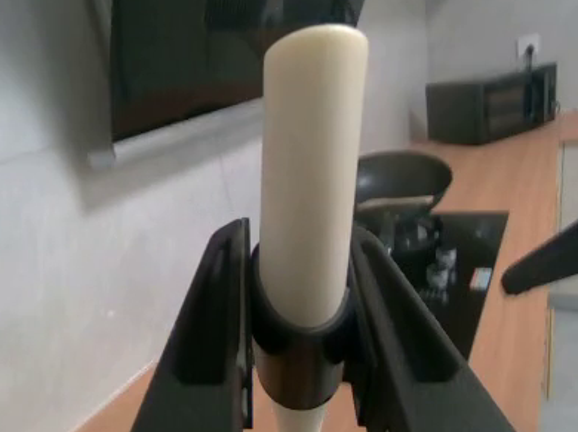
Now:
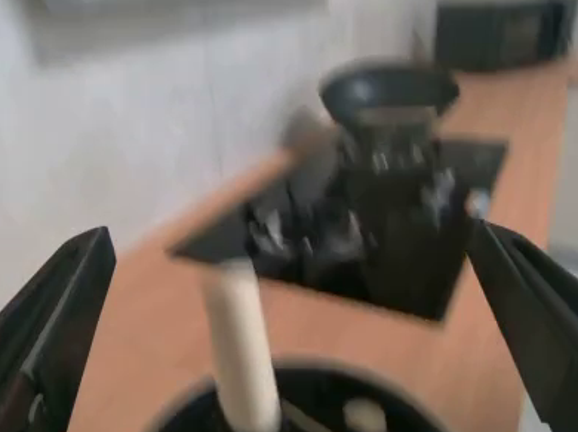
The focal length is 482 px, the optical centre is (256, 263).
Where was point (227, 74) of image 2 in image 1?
[241, 184]
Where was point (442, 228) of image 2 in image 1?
[449, 301]
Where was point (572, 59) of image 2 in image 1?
[561, 121]
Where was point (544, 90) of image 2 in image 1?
[537, 155]
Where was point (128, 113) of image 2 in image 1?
[159, 233]
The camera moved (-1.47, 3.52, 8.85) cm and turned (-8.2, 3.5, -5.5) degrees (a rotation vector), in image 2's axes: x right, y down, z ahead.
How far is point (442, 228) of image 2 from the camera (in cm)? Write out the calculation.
Same point in image 1: (449, 301)
Lens distortion: small
Corrected for the turn = (449, 301) rotated by (8.2, -3.5, 5.5) degrees = (414, 248)
Parallax in x = 414 - 442 = -28 px
Pixels from centre = 414 - 256 = 158 px
Depth = (focal length · move right - pixels from centre · move ahead) / parallax = (482 · (-1.47) - 158 · 8.85) / (-28) = (-708.54 - 1398.3) / (-28) = -2106.84 / (-28) = 75.2 cm
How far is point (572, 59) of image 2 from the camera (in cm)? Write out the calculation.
Same point in image 1: (561, 121)
Lens distortion: too large to triangulate
Estimated depth ≈ 150.9 cm
